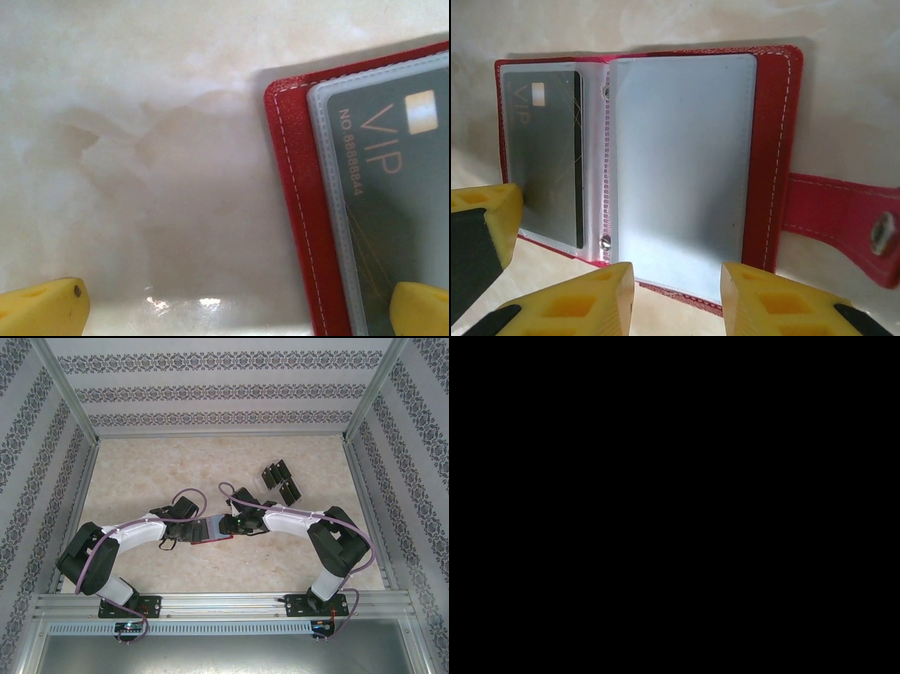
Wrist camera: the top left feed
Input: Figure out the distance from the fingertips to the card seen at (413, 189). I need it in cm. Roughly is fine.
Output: approx 6 cm
